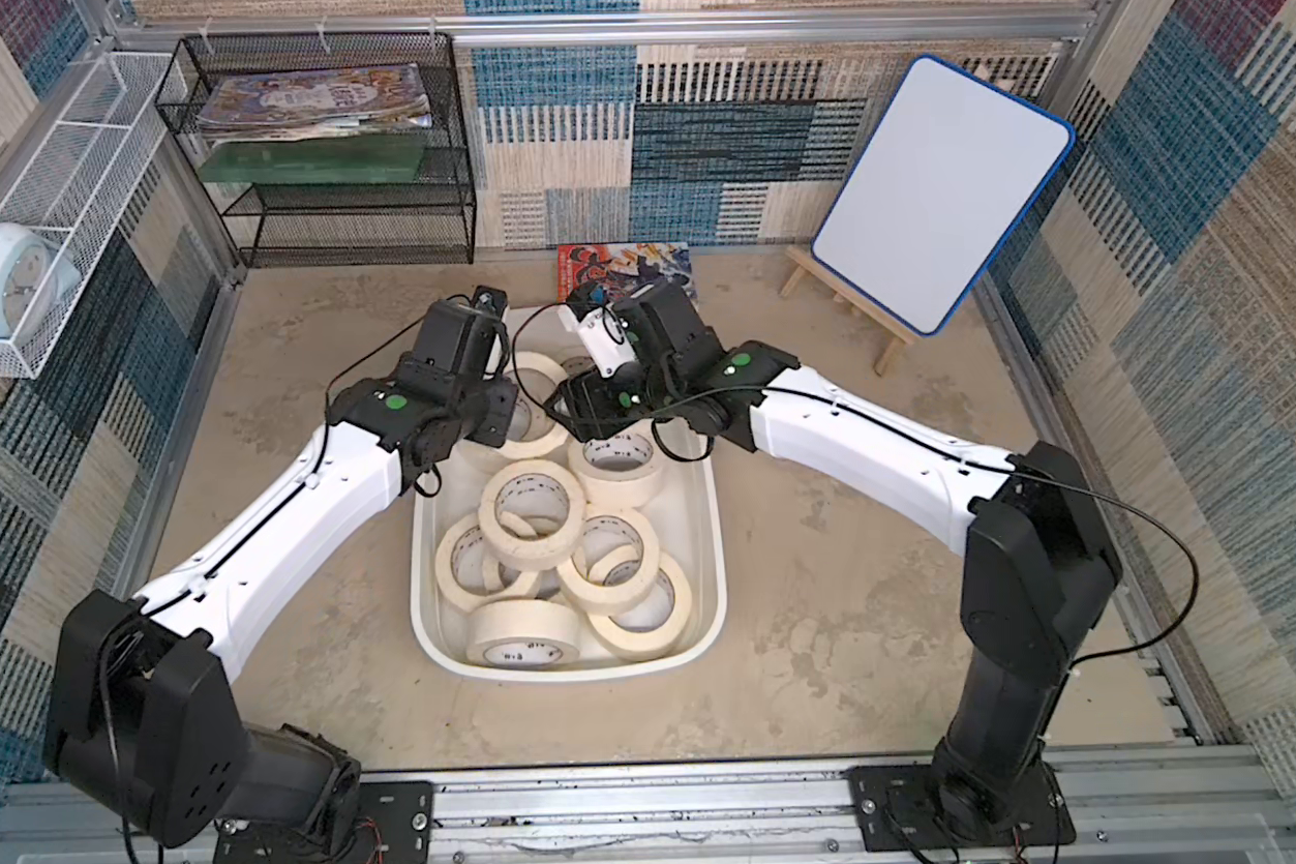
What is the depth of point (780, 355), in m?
0.64
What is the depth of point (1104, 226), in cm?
99.3
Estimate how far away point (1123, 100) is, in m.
0.95
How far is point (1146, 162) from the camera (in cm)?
91.5
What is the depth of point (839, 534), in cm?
94.4
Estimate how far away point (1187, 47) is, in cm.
85.0
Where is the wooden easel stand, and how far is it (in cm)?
(827, 281), 109.2 cm
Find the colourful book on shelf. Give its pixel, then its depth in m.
(370, 97), 0.872 m
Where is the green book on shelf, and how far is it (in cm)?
(364, 157), 102.9 cm
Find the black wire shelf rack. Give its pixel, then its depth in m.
(357, 141), 0.831 m
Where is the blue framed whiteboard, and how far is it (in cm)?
(948, 160), 87.7 cm
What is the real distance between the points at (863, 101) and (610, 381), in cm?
60.8
